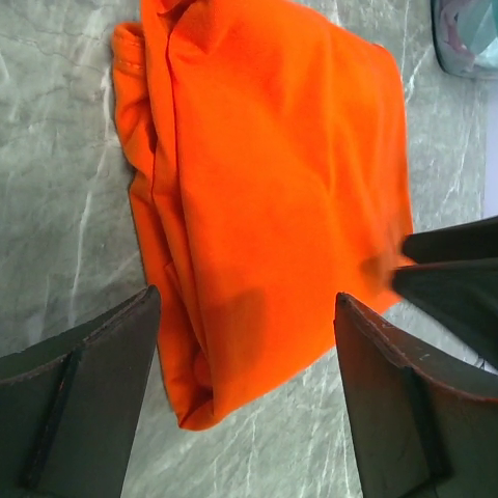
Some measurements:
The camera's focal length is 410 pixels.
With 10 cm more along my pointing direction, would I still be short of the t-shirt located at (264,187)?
nope
